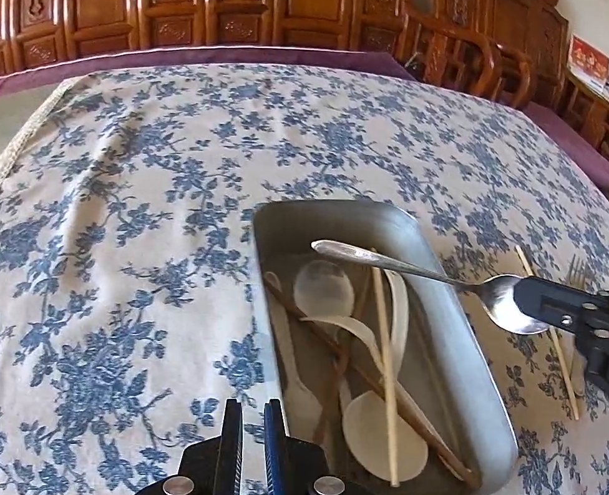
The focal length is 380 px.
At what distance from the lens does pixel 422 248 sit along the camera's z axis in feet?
0.87

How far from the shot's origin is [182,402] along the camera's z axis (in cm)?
20.3

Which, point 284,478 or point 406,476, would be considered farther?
point 406,476

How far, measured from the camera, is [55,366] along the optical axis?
20.2 centimetres

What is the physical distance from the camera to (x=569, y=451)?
8.35 inches

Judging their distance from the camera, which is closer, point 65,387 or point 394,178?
point 65,387

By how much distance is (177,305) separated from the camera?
9.92 inches

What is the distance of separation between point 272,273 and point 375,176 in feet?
0.63

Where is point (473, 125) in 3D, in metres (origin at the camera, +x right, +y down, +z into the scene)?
(0.300, -0.223, 0.610)

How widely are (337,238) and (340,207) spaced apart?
28 mm

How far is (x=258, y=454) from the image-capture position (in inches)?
7.45

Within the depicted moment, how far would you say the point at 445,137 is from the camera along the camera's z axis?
0.54m

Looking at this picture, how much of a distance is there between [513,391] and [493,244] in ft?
0.54

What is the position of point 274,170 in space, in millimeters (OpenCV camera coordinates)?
(-30, -80, 390)

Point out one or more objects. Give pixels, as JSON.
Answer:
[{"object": "metal spoon", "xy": [410, 271]}]

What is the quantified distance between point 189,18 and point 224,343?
1231mm

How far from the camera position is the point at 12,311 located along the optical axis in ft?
0.73

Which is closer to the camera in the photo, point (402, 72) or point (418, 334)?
point (418, 334)
